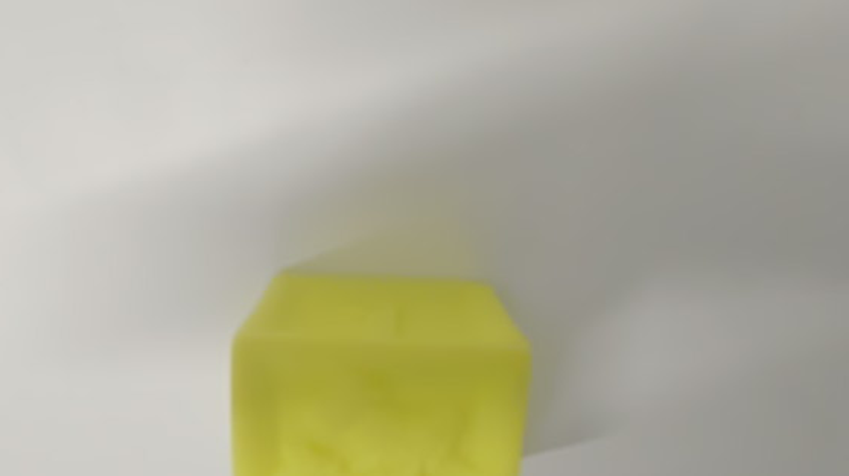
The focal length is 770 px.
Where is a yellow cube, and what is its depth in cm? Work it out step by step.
Pixel: (381, 387)
Edges: (233, 435), (520, 440)
Apparent span = √((520 − 233)² + (440 − 435)²) = 287 px
True span ≈ 5.3 cm
Distance from the camera = focal length × true span / apparent span = 770 × 5.3 / 287 = 14.2 cm
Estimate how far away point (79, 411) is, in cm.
19.8
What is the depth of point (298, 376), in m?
0.14
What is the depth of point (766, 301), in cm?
19.0
